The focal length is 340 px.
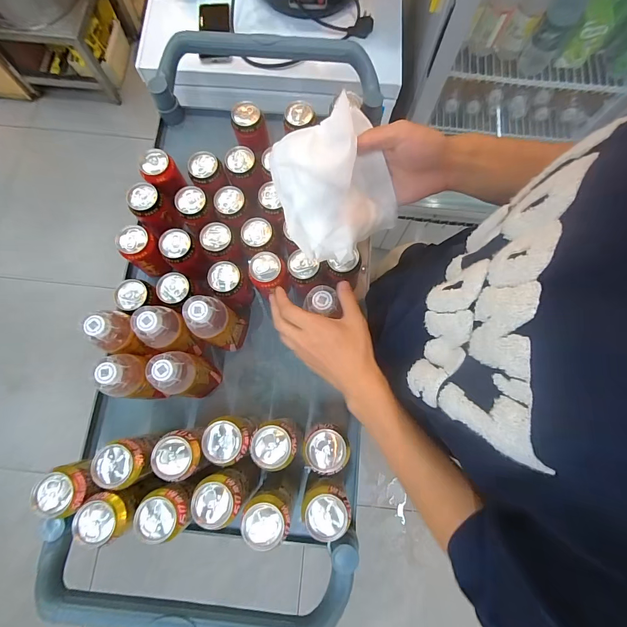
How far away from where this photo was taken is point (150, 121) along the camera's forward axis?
5.716 ft

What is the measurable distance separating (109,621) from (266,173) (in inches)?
27.87

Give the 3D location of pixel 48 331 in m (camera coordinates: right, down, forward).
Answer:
(-1.195, 0.082, 1.520)

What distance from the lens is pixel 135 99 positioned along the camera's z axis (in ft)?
5.622

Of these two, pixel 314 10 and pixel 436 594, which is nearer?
pixel 314 10

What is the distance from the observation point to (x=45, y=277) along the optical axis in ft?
4.972

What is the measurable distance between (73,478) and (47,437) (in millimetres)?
1414

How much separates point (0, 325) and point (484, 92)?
1.994 meters

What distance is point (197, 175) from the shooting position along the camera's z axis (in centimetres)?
61.8

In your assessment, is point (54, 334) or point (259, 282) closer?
point (259, 282)

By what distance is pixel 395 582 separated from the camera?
147.2 cm

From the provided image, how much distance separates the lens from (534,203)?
26.1cm

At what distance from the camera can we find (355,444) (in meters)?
0.602

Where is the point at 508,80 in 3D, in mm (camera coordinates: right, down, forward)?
(477, -571, 825)

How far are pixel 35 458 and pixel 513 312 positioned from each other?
194.4cm

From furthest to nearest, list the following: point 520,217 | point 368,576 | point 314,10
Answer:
point 368,576
point 314,10
point 520,217

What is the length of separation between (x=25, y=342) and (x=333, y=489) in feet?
5.423

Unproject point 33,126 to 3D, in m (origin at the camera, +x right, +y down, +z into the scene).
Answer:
(-1.383, -0.925, 1.667)

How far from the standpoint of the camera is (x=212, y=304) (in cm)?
50.8

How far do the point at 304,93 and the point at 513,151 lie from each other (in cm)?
65.8

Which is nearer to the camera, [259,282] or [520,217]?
[520,217]

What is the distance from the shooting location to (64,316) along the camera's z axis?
5.023 feet

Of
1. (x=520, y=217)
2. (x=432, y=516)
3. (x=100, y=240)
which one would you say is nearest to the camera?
(x=520, y=217)
